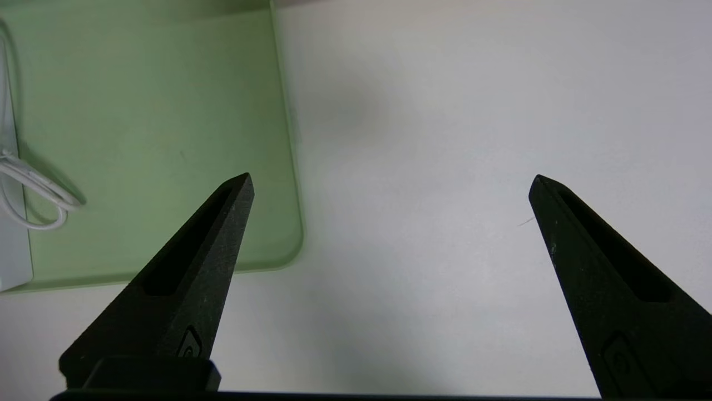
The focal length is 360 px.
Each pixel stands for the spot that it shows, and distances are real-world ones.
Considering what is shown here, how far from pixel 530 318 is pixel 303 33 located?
325mm

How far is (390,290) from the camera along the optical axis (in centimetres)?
33.6

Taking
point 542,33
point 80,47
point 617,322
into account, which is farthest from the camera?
point 80,47

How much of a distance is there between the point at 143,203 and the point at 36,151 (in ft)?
0.378

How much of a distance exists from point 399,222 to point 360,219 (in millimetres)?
35

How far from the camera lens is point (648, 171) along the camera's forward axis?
302mm

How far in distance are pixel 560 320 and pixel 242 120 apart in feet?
1.117

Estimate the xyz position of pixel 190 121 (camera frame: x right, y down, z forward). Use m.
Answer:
(-0.153, -0.074, 0.327)

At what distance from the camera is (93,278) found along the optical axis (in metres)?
0.358

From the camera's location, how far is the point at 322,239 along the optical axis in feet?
1.098

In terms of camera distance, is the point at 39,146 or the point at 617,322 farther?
the point at 39,146

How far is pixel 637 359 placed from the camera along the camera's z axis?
2.62 inches

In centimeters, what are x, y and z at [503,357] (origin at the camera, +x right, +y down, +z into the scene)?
(13.6, 14.5, 33.6)

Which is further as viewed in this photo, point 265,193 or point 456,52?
point 265,193

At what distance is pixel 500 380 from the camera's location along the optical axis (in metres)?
0.340

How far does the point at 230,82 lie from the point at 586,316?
319 mm

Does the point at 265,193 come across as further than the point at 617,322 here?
Yes

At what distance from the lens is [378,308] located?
13.37 inches

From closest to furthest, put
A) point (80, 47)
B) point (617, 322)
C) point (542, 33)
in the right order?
point (617, 322) < point (542, 33) < point (80, 47)

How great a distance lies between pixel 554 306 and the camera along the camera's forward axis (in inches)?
12.79

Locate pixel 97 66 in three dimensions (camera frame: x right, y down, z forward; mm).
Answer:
(-240, -125, 328)

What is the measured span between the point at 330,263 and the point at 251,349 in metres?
0.122

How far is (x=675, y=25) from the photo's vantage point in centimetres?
28.6
